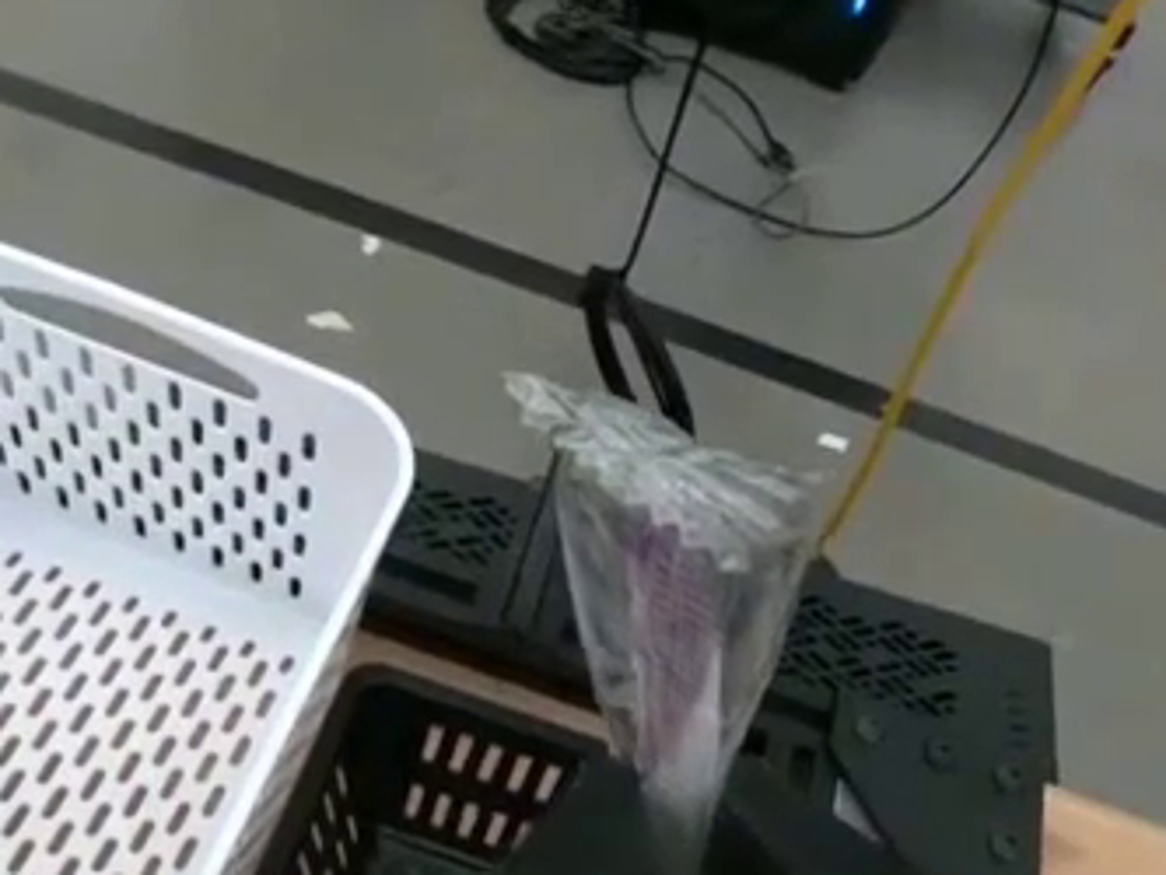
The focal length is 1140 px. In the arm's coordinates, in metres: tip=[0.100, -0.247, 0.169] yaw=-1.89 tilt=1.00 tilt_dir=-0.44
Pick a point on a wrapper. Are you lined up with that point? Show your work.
Wrapper: pixel (667, 799)
Spot straight below the gripper: (669, 802)
Gap right in the picture ≈ -0.002 m
Gap up in the picture ≈ -0.004 m
Picture right, in the arm's axes = (cos(yaw), sin(yaw)) = (cos(-1.89), sin(-1.89)) = (-0.314, -0.949)
Picture up, in the arm's axes = (-sin(yaw), cos(yaw)) = (0.949, -0.314)
Move = gap right · picture right + gap up · picture up = -0.002 · (-0.314, -0.949) + (-0.004) · (0.949, -0.314) = (-0.003, 0.003) m
New position = tip + move = (0.100, -0.247) + (-0.003, 0.003) = (0.097, -0.244) m
Distance to move = √((-0.003)² + 0.003²) = 0.004 m
Lined up (within 0.02 m)? 0.004 < 0.02, so yes
